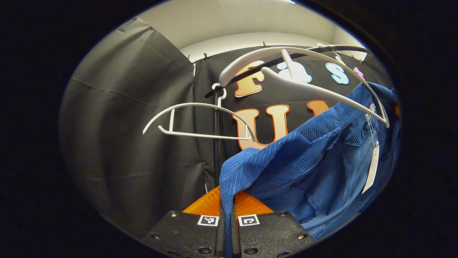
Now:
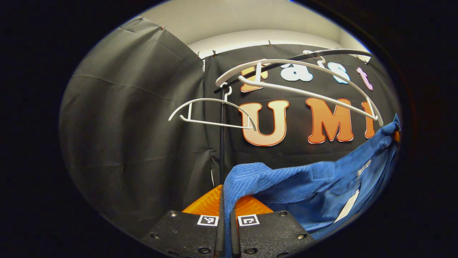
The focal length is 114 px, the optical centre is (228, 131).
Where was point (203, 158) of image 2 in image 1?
[195, 172]
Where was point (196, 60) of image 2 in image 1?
[187, 64]
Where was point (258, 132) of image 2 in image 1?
[257, 141]
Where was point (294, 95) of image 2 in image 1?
[294, 98]
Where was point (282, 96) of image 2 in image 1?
[281, 100]
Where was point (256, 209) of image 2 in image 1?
on the gripper
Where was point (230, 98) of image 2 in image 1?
[223, 103]
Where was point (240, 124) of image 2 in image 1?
[235, 133]
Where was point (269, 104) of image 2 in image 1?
[268, 110]
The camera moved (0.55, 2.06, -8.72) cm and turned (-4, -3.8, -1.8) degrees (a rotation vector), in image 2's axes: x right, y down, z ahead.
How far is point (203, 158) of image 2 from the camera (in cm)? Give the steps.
In image 1: (195, 172)
Lens distortion: too large to triangulate
Estimated depth ≈ 79.0 cm
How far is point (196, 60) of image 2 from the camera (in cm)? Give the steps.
In image 1: (187, 64)
Lens distortion: too large to triangulate
Estimated depth ≈ 85.2 cm
